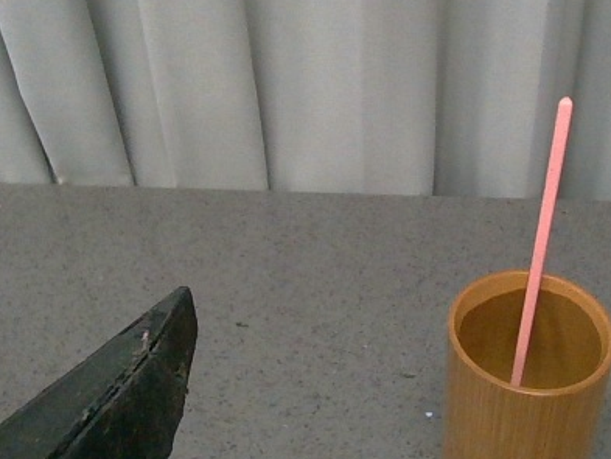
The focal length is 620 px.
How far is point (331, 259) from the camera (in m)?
0.543
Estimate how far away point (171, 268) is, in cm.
53.4
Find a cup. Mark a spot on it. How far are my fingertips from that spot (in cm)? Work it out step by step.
Where the fingertips would meet: at (434, 304), depth ~ 10.0 cm
Cup: at (518, 444), depth ~ 28.8 cm
Forward = object depth - fingertip depth = 28.8 - 10.0 = 18.8 cm
Right of the fingertips ~ 5.4 cm
Down from the fingertips ~ 10.8 cm
Total distance = sqrt(forward**2 + right**2 + down**2) = sqrt(18.8**2 + 5.4**2 + 10.8**2) = 22.3 cm
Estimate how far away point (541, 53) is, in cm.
55.3
